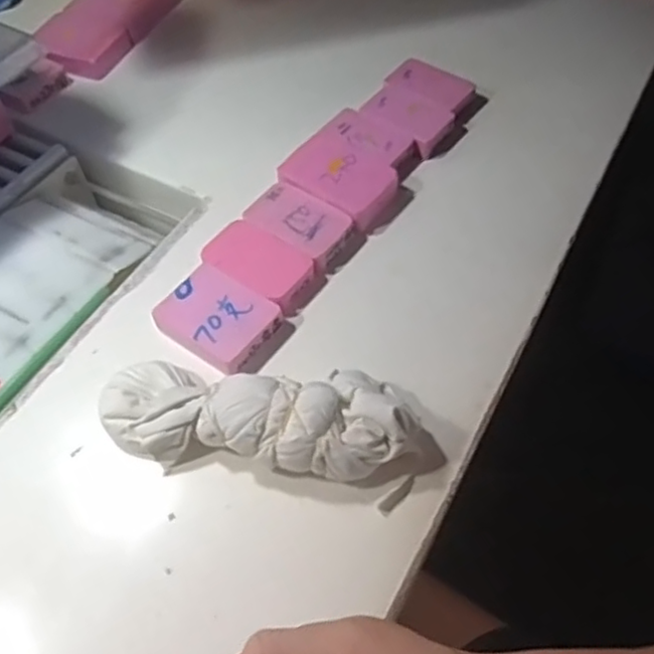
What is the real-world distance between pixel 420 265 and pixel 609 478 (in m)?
0.89

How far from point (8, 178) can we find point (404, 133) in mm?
313

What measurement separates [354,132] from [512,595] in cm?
105.0

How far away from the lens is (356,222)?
18.62 inches

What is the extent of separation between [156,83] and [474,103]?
28.3 centimetres

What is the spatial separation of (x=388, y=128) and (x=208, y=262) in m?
0.19

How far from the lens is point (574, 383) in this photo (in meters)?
1.19

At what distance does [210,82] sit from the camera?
0.60m

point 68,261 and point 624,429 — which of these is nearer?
point 68,261

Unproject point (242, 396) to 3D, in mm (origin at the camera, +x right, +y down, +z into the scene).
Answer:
(-46, 38, 362)

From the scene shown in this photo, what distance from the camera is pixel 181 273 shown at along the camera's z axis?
1.526ft

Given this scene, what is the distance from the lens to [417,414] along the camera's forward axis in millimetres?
401

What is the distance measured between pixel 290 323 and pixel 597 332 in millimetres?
854

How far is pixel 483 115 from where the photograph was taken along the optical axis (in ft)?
1.85

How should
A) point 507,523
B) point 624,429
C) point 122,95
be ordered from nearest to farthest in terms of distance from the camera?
point 122,95 < point 624,429 < point 507,523

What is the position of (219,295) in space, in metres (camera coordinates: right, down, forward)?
(-0.070, -0.021, 0.431)

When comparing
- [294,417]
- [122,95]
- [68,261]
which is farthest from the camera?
[122,95]

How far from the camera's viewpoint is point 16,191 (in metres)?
0.51

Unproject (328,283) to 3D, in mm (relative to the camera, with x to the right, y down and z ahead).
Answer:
(1, -30, 459)

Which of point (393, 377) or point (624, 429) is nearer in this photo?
point (393, 377)

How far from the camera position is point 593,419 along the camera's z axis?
117.5 cm

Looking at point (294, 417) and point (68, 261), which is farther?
point (68, 261)

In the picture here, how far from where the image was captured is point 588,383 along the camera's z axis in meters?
1.17
